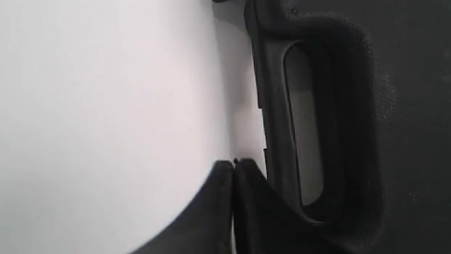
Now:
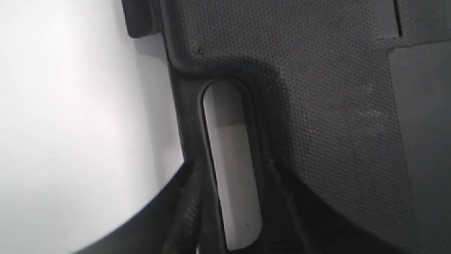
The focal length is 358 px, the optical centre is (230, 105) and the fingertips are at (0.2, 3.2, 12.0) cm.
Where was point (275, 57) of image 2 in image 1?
[363, 19]
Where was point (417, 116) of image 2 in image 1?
out of view
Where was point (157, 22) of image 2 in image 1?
out of view
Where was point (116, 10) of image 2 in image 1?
out of view
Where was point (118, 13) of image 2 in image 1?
out of view
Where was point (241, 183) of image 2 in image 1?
[305, 147]
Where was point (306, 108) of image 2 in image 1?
[389, 69]
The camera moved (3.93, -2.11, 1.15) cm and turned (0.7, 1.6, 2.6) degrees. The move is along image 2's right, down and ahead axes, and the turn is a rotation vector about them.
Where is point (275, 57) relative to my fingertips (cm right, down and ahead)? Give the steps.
In image 1: (363, 19)
Lens distortion: small
Without the rotation = (363, 19) rotated by (-0.7, -1.6, -2.6) degrees = (348, 19)
Parallax in x = 348 - 275 = 73 px
Pixels from centre = 348 - 230 = 118 px
Depth = (focal length × move right - pixels from centre × move ahead) / parallax = (358 × 3.93 - 118 × 1.15) / 73 = (1406.94 - 135.7) / 73 = 1271.24 / 73 = 17.4 cm
Right of the camera = (x - centre x) × depth / focal length = (275 - 230) × 17.4 / 358 = 2.2 cm
Down from the camera = (y - centre y) × depth / focal length = (57 - 105) × 17.4 / 358 = -2.3 cm
Offset = (right, down, depth) - fingertips = (2.2, -2.3, 17.4) - (0.2, 3.2, 12.0) = (2.0, -5.5, 5.4) cm
Would closing now pinch that exact spot? no
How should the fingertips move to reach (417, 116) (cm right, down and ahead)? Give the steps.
In image 1: out of view, so can't triangulate
Depth by eye ≈ 19.0 cm
Right of the camera = (x - centre x) × depth / focal length = (417 - 230) × 19.0 / 358 = 9.9 cm
Down from the camera = (y - centre y) × depth / focal length = (116 - 105) × 19.0 / 358 = 0.6 cm
Offset = (right, down, depth) - fingertips = (9.9, 0.6, 19.0) - (0.2, 3.2, 12.0) = (9.7, -2.6, 7.0) cm
Would closing now pinch that exact spot? no
